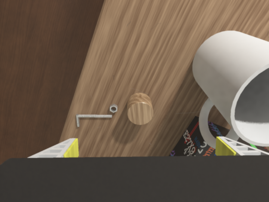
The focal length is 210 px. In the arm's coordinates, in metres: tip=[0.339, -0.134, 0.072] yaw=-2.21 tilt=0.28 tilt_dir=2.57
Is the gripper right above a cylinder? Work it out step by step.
Cylinder: pixel (139, 109)
Where the gripper would land: (139, 87)
Gap right in the picture: about -0.002 m
Gap up in the picture: about -0.016 m
Picture right, in the arm's axes = (cos(yaw), sin(yaw)) = (cos(-2.21), sin(-2.21)) = (-0.597, -0.803)
Picture up, in the arm's axes = (-sin(yaw), cos(yaw)) = (0.803, -0.597)
Move = gap right * picture right + gap up * picture up = -0.002 * (-0.597, -0.803) + (-0.016) * (0.803, -0.597) = (-0.012, 0.011) m
Goal = tip + move = (0.339, -0.134) + (-0.012, 0.011) = (0.327, -0.123) m
Distance to move = sqrt((-0.012)^2 + 0.011^2) = 0.016 m
Lined up (within 0.02 m)? 0.016 < 0.02, so yes
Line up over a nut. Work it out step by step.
Nut: pixel (112, 110)
Where the gripper would land: (139, 87)
Gap right in the picture: about -0.036 m
Gap up in the picture: about -0.032 m
Picture right, in the arm's axes = (cos(yaw), sin(yaw)) = (cos(-2.21), sin(-2.21)) = (-0.597, -0.803)
Picture up, in the arm's axes = (-sin(yaw), cos(yaw)) = (0.803, -0.597)
Move = gap right * picture right + gap up * picture up = -0.036 * (-0.597, -0.803) + (-0.032) * (0.803, -0.597) = (-0.004, 0.048) m
Goal = tip + move = (0.339, -0.134) + (-0.004, 0.048) = (0.335, -0.086) m
Distance to move = sqrt((-0.004)^2 + 0.048^2) = 0.048 m
Lined up to begin with (within 0.02 m)? 0.048 >= 0.02, so no
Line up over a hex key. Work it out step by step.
Hex key: pixel (90, 116)
Where the gripper would land: (139, 87)
Gap right in the picture: about -0.066 m
Gap up in the picture: about -0.039 m
Picture right, in the arm's axes = (cos(yaw), sin(yaw)) = (cos(-2.21), sin(-2.21)) = (-0.597, -0.803)
Picture up, in the arm's axes = (-sin(yaw), cos(yaw)) = (0.803, -0.597)
Move = gap right * picture right + gap up * picture up = -0.066 * (-0.597, -0.803) + (-0.039) * (0.803, -0.597) = (0.008, 0.076) m
Goal = tip + move = (0.339, -0.134) + (0.008, 0.076) = (0.347, -0.058) m
Distance to move = sqrt(0.008^2 + 0.076^2) = 0.076 m
Lined up to begin with (within 0.02 m)? 0.076 >= 0.02, so no
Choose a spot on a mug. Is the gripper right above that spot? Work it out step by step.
Mug: pixel (227, 81)
Where the gripper would land: (139, 87)
Gap right in the picture: about 0.066 m
Gap up in the picture: about 0.043 m
Picture right, in the arm's axes = (cos(yaw), sin(yaw)) = (cos(-2.21), sin(-2.21)) = (-0.597, -0.803)
Picture up, in the arm's axes = (-sin(yaw), cos(yaw)) = (0.803, -0.597)
Move = gap right * picture right + gap up * picture up = 0.066 * (-0.597, -0.803) + 0.043 * (0.803, -0.597) = (-0.005, -0.079) m
Goal = tip + move = (0.339, -0.134) + (-0.005, -0.079) = (0.334, -0.213) m
Distance to move = sqrt((-0.005)^2 + (-0.079)^2) = 0.079 m
Lined up (within 0.02 m)? 0.079 >= 0.02, so no
